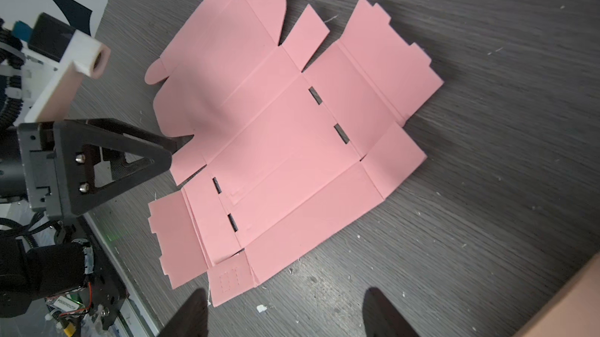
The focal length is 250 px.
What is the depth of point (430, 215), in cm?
18.9
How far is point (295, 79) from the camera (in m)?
0.26
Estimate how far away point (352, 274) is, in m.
0.21
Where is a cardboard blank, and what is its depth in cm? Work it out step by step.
Location: (301, 144)
Edges: (166, 273), (369, 4)
Apparent size = sqrt((369 - 166)**2 + (273 - 4)**2) = 337 px
Actual size ~ 30.8 cm
Depth = focal length * actual size / apparent size = 250 * 30.8 / 337 = 22.8 cm
